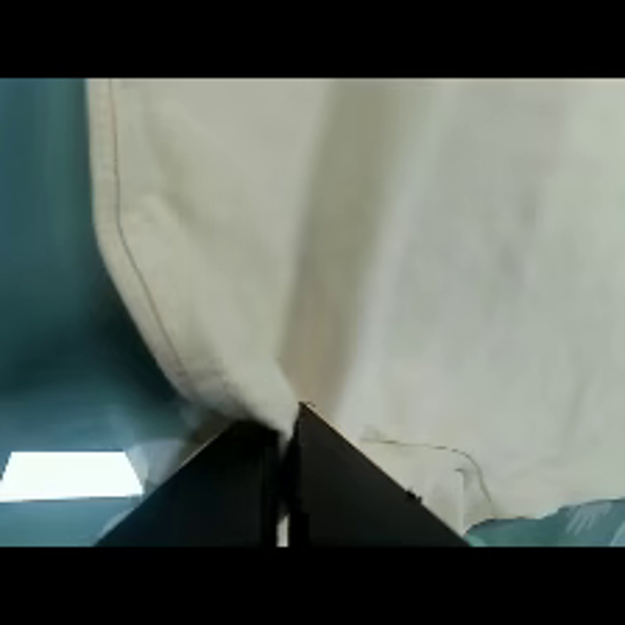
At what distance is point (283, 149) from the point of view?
0.157 metres

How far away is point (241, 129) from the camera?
147 mm

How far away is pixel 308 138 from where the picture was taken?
160 mm
